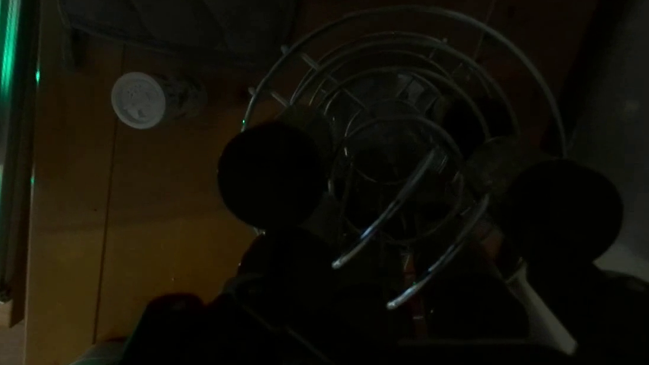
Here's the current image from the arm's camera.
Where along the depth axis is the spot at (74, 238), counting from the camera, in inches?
18.2 in
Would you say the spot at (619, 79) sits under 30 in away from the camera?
yes
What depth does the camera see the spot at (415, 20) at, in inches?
14.8 in
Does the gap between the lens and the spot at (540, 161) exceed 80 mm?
yes
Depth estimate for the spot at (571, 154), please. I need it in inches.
15.5 in
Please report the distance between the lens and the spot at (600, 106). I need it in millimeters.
361 mm
